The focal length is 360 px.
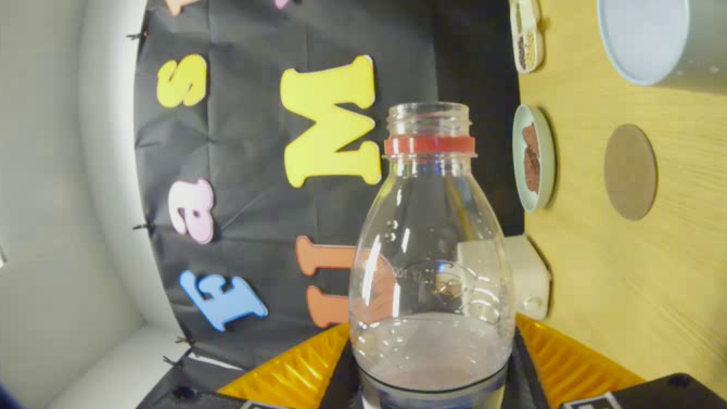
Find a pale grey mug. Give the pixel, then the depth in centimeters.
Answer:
[704, 18], 6.0 centimeters

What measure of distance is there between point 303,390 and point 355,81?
839mm

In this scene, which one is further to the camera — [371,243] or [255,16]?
[255,16]

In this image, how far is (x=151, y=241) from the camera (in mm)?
1247

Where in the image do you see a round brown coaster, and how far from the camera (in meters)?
(630,171), 0.282 meters

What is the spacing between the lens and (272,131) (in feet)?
3.097

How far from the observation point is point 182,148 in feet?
3.517

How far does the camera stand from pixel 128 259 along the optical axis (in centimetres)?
137.1

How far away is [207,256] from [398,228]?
1205 mm

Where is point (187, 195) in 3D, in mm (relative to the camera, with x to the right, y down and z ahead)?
(-608, -22, 1114)

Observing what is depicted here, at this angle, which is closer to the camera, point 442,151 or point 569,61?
point 442,151

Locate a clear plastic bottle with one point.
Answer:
(431, 284)

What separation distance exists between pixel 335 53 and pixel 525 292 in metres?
0.756

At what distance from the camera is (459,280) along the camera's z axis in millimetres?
102

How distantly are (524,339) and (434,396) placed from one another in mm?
41

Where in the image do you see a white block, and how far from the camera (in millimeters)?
[528,276], 538 millimeters

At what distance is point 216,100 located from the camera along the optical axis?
983mm

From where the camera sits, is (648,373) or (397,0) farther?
(397,0)

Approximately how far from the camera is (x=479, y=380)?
9.9 cm

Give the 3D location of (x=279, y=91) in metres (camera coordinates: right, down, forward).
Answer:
(-0.238, -0.342, 0.905)

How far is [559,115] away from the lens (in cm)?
49.2
